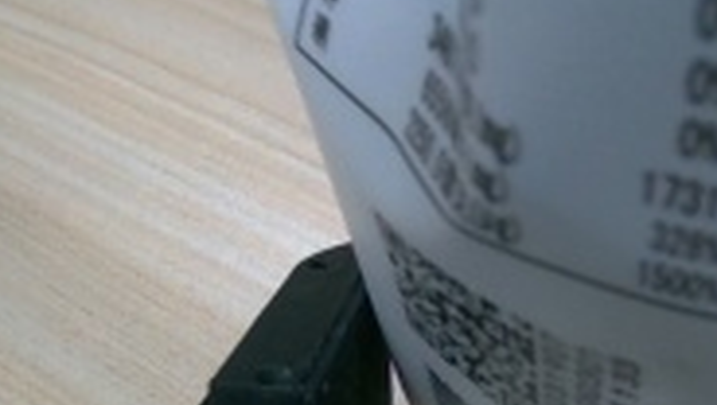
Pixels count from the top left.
Question: What is the distance between the camera and pixel <457, 356>?
Answer: 2.6 in

Question: is pixel <13, 274> further away than 13 in from cam
Answer yes or no.
Answer: no

Question: Pixel <153, 29> — depth?
Answer: 8.4 in

Question: distance from pixel <457, 356> to pixel <87, 95>?
Answer: 6.0 in

Question: Quick sanity check: pixel <559, 212> more than 3 in out from the camera? Answer yes or no.
Answer: no

Question: Which has the lower depth value, pixel <492, 344> or pixel <87, 95>?
Answer: pixel <492, 344>

Question: Need depth of pixel <122, 239> from the camera.
Answer: 6.7 in

Question: Estimate, in the real 3D scene, the distance from pixel <153, 29> to pixel <492, 344>.
Answer: 6.7 in

